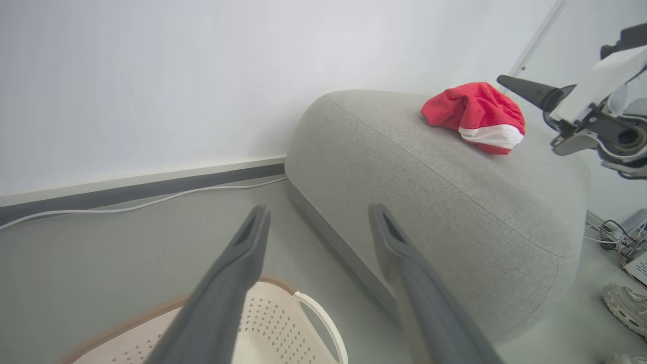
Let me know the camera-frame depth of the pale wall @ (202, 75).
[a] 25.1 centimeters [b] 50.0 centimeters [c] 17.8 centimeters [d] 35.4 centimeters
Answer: [b]
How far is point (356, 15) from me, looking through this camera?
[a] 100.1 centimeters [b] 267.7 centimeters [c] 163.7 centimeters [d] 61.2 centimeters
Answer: [d]
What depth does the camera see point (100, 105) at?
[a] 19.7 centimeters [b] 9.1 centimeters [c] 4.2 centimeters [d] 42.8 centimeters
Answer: [d]
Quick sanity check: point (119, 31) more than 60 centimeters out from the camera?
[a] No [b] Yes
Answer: [a]
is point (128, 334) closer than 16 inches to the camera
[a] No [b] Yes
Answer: [b]
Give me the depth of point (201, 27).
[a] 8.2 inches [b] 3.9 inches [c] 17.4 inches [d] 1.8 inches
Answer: [c]
